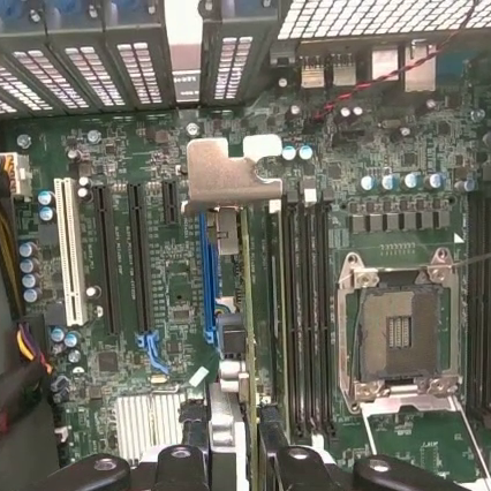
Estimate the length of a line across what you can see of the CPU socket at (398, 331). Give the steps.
Physical size ≈ 8.0 cm
Opposite edges: (396, 268), (401, 396)
Size in pixels = √((401 − 396)² + (396 − 268)²) = 128 px
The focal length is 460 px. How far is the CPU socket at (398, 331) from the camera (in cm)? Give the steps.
Distance from the camera = focal length × physical size / size in pixels = 460 × 8.0 / 128 = 28.8 cm
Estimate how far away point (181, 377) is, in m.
0.284
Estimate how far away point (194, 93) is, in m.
0.243
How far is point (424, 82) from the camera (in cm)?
23.8
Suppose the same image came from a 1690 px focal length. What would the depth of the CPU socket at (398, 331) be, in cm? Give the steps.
Distance from the camera = focal length × physical size / size in pixels = 1690 × 8.0 / 128 = 105.6 cm
